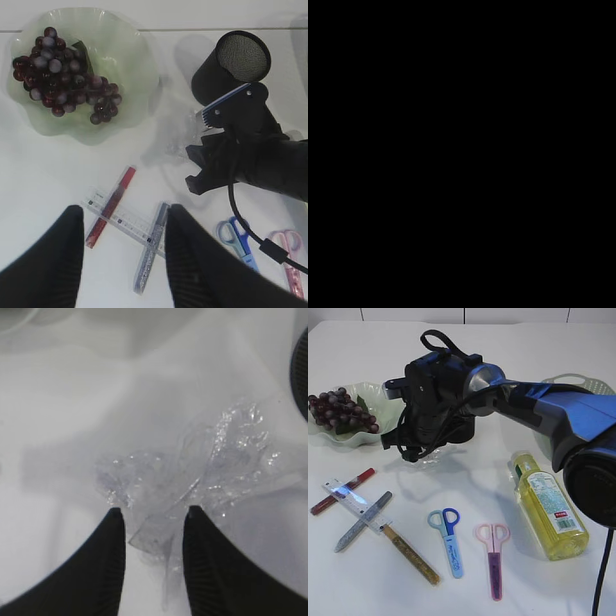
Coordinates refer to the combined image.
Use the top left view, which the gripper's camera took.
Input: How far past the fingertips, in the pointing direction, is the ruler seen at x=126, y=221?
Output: roughly 0.293 meters
